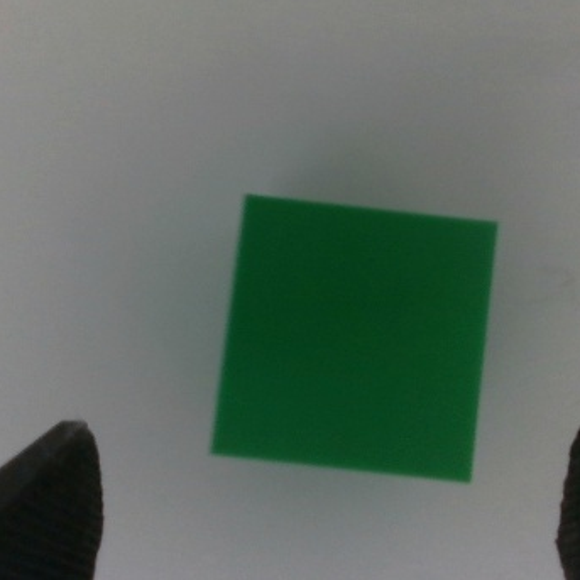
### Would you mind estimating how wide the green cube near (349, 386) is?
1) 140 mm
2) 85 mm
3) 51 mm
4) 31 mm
3) 51 mm

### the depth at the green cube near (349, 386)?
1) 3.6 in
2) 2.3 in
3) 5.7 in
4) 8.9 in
3) 5.7 in

